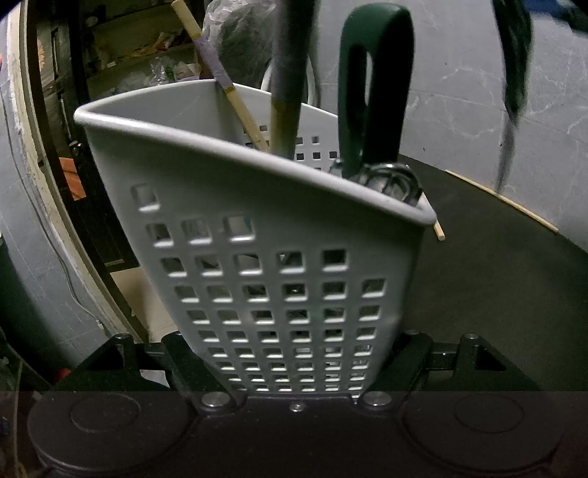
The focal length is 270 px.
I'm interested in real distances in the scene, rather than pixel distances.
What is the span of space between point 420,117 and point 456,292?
0.382m

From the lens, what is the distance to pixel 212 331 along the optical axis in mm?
77

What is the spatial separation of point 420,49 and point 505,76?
174 millimetres

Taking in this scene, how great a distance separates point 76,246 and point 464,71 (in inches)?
42.71

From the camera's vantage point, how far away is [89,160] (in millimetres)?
1121

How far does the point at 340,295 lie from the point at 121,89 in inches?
83.99

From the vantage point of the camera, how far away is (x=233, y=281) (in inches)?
2.60

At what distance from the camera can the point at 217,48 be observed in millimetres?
481

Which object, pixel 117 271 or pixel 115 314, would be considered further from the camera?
pixel 117 271

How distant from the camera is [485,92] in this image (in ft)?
0.991

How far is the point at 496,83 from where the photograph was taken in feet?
0.908

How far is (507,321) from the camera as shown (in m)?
0.184

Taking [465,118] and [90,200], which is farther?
[90,200]

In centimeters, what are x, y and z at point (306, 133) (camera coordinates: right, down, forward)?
(0.3, -7.0, 14.9)

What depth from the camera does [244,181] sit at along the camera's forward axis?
51 mm

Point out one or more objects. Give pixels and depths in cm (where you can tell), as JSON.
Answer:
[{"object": "taped chopstick", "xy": [220, 81]}, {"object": "thick wooden handle", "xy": [286, 110]}, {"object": "dark table", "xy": [496, 294], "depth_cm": 21.0}, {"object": "scissors", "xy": [513, 92]}, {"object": "grey marble wall", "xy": [459, 92], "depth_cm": 34.5}, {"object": "grey perforated utensil basket", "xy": [264, 235], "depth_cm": 5.8}]

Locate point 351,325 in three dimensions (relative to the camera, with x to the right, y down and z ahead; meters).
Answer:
(0.014, 0.020, 0.074)

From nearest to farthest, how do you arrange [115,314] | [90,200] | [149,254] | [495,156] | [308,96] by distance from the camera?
[149,254] → [495,156] → [308,96] → [115,314] → [90,200]
